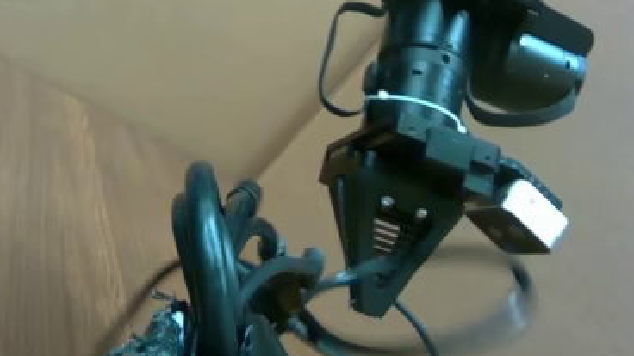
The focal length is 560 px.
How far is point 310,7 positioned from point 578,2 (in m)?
0.436

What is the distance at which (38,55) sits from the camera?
0.868m

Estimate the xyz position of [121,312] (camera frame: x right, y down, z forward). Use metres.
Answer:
(-0.201, 0.138, 0.560)

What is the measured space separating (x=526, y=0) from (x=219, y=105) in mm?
800

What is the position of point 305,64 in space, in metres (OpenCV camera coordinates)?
(-0.025, -0.227, 1.116)

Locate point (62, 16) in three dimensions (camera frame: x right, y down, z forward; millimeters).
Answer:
(-416, -265, 852)

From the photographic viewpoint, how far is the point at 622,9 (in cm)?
84.4

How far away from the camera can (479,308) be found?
760 mm

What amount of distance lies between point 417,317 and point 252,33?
0.570 m

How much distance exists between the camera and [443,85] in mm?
337

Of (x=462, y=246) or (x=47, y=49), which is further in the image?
(x=47, y=49)

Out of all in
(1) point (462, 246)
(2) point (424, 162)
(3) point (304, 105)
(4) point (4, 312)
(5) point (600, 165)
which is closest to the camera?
(2) point (424, 162)

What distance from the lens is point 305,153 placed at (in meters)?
1.108

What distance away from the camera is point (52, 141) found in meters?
0.737

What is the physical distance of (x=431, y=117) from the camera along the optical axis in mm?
330

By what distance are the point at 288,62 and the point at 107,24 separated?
1.186 ft

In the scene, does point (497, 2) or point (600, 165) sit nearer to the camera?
point (497, 2)

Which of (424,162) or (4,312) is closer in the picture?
(424,162)

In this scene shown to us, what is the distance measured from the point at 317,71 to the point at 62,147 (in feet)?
1.838

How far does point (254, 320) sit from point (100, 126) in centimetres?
90.8

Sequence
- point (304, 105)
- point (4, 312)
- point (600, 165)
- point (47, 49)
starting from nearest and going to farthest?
1. point (4, 312)
2. point (600, 165)
3. point (47, 49)
4. point (304, 105)

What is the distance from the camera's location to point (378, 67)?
0.357 m

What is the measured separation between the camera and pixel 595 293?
0.692 meters
